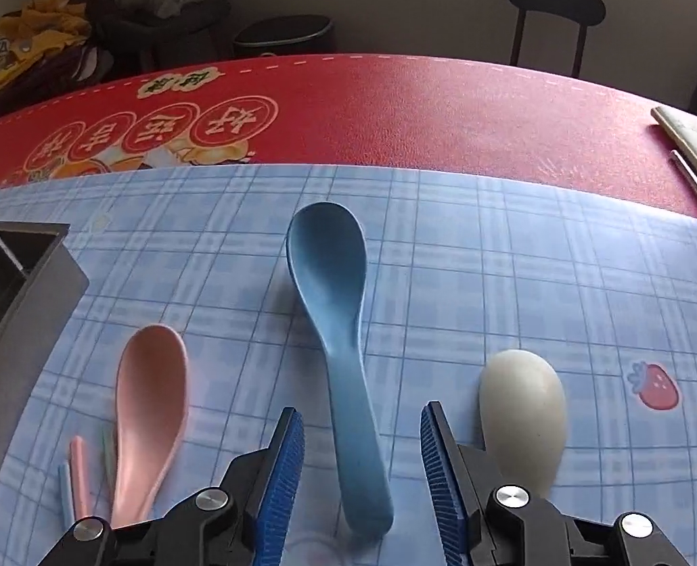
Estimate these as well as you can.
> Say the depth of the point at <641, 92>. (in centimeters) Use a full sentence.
Along the camera's viewing axis, the point at <641, 92> is 89.7 centimeters out.
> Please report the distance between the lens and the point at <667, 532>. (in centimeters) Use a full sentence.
The camera is separated from the point at <667, 532> by 10.9 centimeters.
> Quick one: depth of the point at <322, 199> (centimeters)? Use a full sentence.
The point at <322, 199> has a depth from the camera of 23.8 centimeters.
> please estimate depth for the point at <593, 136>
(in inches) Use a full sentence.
The range from the camera to the point at <593, 136> is 11.0 inches.
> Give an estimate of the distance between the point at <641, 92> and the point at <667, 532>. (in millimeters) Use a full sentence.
Measured point to point, the point at <641, 92> and the point at <667, 532> are 1252 millimeters apart.
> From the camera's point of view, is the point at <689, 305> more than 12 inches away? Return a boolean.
false
